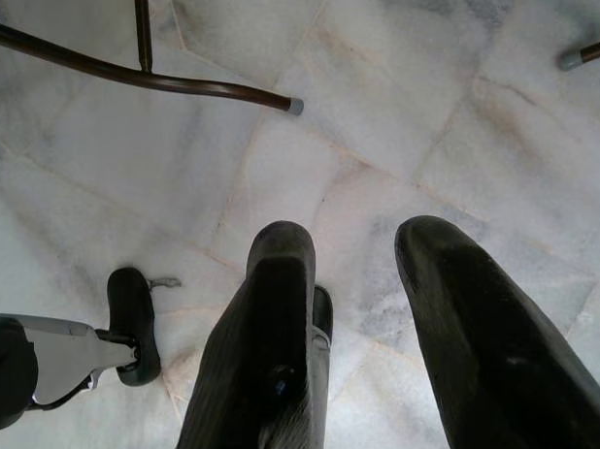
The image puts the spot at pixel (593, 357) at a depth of 59.6cm.
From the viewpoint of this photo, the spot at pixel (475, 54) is 61.4cm away.
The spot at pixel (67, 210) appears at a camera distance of 67.4cm.
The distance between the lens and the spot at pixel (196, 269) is 64.9cm.
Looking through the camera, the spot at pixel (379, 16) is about 62.6cm away.
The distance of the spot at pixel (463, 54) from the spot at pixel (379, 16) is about 14.9cm.
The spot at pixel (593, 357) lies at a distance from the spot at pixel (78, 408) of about 84.2cm.
